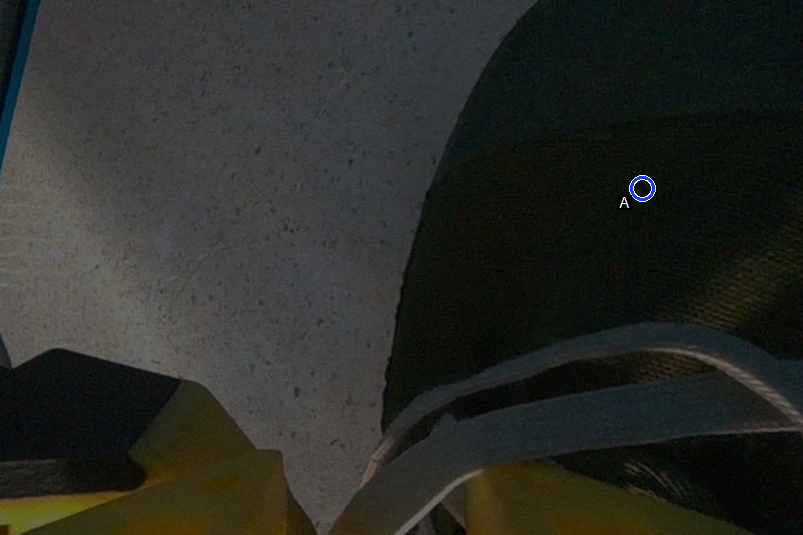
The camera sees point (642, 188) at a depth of 105 mm.
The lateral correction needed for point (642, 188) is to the right.
